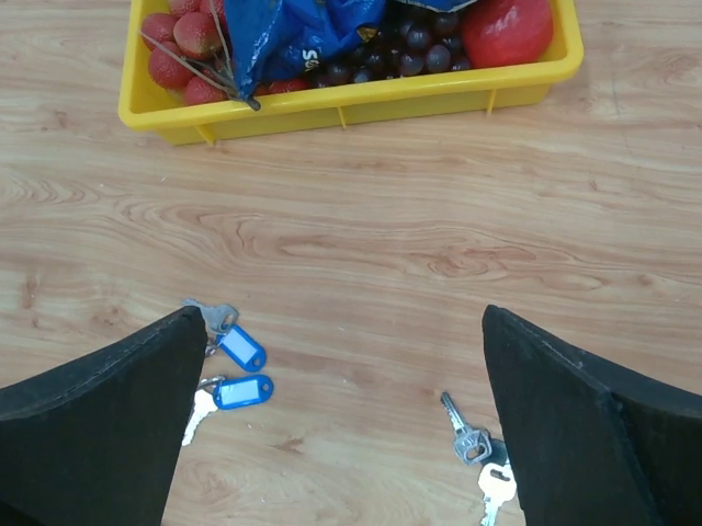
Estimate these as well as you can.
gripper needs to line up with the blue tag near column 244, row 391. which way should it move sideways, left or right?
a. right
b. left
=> b
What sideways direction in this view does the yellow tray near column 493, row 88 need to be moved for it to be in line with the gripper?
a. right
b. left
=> b
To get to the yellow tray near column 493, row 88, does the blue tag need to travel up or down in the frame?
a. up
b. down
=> a
